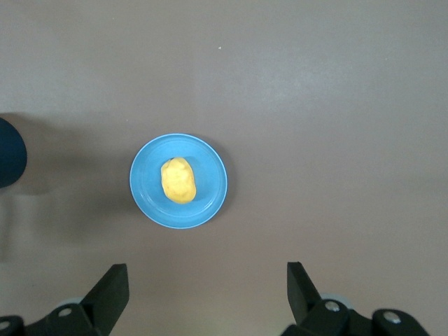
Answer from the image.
(1) Is the arm less likely to bump nearby things while moving the potato than while moving the plate at 171,215?
Solution: yes
(2) At the same range, which of the potato or the plate at 171,215 would return fewer points to a depth camera?
Solution: the potato
